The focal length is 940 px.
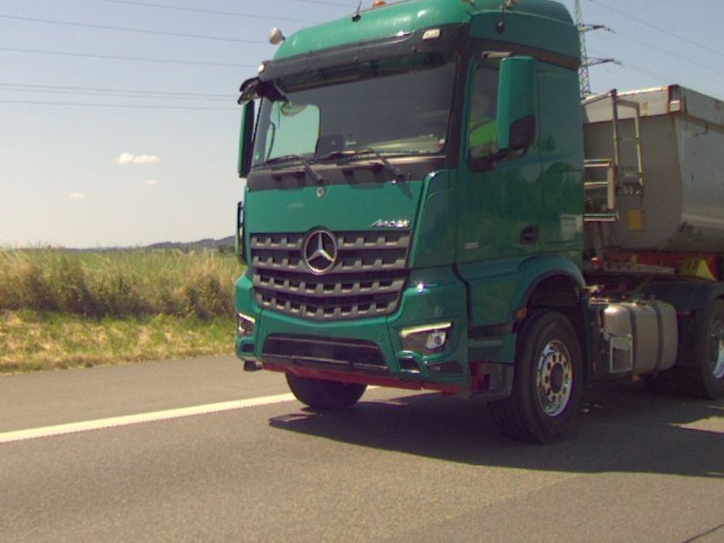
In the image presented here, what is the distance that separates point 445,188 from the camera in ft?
24.5

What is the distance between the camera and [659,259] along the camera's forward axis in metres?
12.0

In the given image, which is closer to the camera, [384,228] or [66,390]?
[384,228]

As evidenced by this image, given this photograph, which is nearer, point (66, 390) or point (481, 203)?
point (481, 203)

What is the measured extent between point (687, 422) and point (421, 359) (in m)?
3.04

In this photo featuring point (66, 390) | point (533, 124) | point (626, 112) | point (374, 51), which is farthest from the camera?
point (626, 112)

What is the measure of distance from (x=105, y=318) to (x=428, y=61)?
1006cm

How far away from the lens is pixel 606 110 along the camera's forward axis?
1092 centimetres

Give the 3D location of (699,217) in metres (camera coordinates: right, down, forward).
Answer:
(3.42, -0.55, 10.92)

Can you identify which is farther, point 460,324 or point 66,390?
point 66,390

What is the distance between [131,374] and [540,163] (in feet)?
18.8

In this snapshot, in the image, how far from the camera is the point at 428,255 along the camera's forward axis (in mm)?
7498

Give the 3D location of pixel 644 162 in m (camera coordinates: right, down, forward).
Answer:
(2.90, -1.12, 10.92)

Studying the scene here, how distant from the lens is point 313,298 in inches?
322

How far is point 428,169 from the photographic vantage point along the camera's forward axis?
754 cm

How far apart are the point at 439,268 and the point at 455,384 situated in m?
0.93

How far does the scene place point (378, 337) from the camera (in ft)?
25.2

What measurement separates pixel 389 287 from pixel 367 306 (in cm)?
45

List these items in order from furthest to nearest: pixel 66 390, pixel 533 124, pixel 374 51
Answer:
pixel 66 390 > pixel 374 51 > pixel 533 124

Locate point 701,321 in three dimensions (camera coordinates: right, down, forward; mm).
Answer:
(3405, 496, 10862)

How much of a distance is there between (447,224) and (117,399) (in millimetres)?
4004

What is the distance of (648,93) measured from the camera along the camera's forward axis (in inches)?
419

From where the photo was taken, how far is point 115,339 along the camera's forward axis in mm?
15420
